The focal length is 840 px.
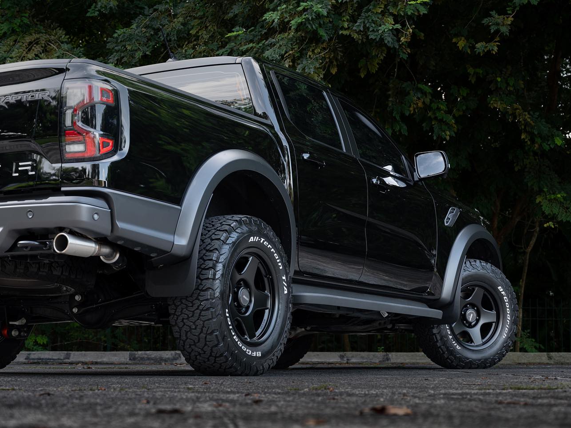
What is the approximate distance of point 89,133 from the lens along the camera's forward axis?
3.92 meters

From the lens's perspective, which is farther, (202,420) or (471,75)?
(471,75)

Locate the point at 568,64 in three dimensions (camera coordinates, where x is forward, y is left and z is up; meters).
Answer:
(12.92, -4.38, 2.31)

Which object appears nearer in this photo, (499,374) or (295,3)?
(499,374)

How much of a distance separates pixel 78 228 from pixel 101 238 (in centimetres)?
25

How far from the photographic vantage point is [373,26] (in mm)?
9025

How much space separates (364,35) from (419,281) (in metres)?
3.76

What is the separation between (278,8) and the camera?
927 cm

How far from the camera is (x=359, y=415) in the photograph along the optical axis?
7.76 feet

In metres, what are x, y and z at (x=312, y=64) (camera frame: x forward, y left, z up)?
(9.11, -0.29, 1.63)

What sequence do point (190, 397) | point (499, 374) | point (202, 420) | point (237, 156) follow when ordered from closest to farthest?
point (202, 420), point (190, 397), point (237, 156), point (499, 374)

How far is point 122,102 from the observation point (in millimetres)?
4017

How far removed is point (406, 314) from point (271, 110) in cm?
189

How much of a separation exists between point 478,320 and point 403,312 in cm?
141

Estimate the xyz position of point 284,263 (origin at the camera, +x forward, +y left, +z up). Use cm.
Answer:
(475, 1, -28)

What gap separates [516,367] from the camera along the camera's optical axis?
8.44 metres

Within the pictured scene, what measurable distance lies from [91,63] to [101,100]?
0.24 metres

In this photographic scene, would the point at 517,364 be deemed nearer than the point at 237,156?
No

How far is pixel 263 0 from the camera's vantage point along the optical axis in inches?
403

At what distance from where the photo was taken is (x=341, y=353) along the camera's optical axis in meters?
9.92

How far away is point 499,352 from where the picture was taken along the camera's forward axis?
695 cm

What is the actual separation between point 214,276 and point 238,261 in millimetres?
384

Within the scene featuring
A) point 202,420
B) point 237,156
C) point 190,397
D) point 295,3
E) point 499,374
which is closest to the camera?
point 202,420
